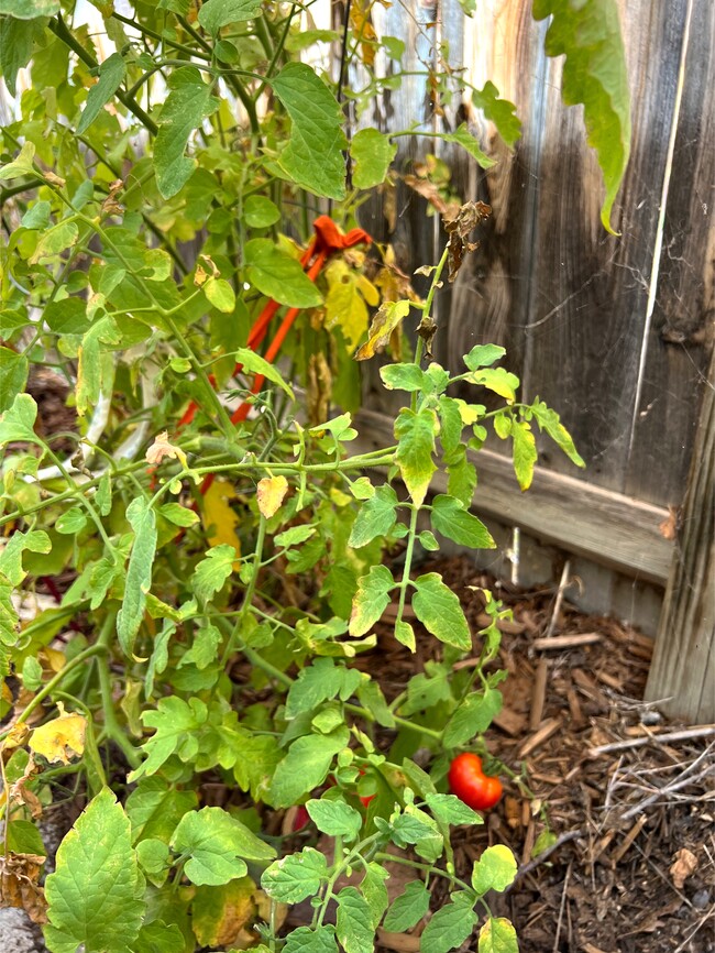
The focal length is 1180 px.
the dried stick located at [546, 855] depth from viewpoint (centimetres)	120.0
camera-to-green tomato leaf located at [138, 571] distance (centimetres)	88.1
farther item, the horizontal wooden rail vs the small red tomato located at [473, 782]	horizontal wooden rail
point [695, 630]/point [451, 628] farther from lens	point [695, 630]
